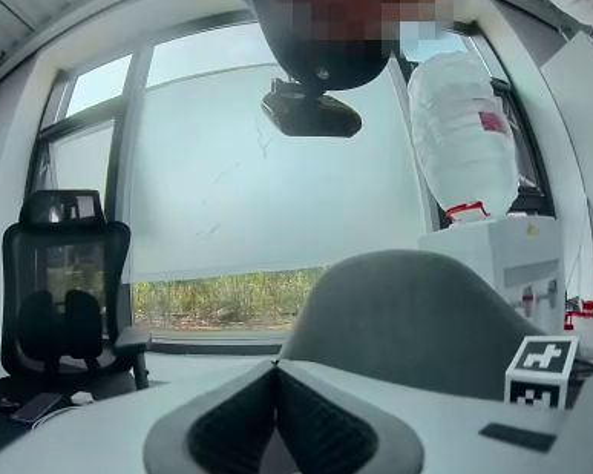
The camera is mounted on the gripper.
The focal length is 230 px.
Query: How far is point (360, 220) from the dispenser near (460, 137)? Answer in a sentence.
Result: I get 25.4 inches.
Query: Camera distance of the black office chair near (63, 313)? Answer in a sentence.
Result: The camera is 21.5 inches from the black office chair near (63, 313).
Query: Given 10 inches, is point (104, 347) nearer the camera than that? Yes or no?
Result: No.
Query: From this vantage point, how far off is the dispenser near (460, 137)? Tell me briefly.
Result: About 20.0 inches from the camera.
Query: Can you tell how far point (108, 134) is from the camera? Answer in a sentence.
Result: I'd estimate 47.1 inches.
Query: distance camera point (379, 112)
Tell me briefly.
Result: 46.8 inches or so.
